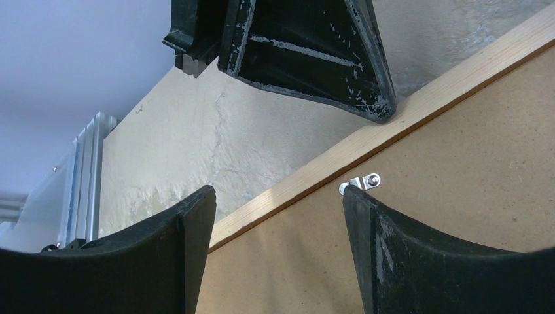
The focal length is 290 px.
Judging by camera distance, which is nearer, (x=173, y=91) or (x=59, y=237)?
(x=173, y=91)

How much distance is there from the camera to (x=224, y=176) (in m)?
0.237

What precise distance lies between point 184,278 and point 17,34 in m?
0.393

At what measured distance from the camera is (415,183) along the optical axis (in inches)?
5.55

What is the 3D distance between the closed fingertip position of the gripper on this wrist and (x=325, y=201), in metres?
0.033

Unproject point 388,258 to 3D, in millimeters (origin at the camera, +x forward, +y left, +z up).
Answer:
(89, -33, -30)

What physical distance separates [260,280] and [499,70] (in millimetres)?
170

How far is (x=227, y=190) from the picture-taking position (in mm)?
230

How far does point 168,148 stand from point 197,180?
0.231 feet

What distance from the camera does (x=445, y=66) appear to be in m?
0.155

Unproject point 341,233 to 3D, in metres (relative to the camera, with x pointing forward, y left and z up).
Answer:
(0.157, -0.032, -0.040)

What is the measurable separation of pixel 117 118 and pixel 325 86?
437 mm

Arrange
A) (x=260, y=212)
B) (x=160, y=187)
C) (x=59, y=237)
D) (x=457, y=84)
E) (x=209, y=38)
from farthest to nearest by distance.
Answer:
(x=59, y=237) > (x=160, y=187) > (x=260, y=212) > (x=457, y=84) > (x=209, y=38)

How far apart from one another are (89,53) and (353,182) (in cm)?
38.2

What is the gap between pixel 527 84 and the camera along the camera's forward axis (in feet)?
0.400

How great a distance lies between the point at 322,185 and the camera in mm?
170

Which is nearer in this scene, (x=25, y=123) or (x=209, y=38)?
(x=209, y=38)

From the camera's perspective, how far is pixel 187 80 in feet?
1.045

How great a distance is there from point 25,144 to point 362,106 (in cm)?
55.2

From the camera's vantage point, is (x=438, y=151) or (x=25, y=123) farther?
(x=25, y=123)

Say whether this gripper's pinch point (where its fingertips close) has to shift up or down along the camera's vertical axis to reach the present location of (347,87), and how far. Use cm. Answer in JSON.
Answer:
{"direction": "up", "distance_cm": 5.0}

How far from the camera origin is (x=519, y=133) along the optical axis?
4.74 inches

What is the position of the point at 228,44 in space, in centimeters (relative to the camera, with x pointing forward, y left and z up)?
(11.4, 2.2, 4.7)

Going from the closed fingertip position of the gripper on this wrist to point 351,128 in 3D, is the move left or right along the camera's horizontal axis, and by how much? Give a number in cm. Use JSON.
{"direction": "right", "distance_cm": 4.4}

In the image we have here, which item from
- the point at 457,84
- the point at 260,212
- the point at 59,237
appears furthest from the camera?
the point at 59,237

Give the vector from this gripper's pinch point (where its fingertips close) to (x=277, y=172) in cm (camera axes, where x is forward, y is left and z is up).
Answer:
(5.5, 0.2, 0.8)

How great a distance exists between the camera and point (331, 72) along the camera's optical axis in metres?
0.128
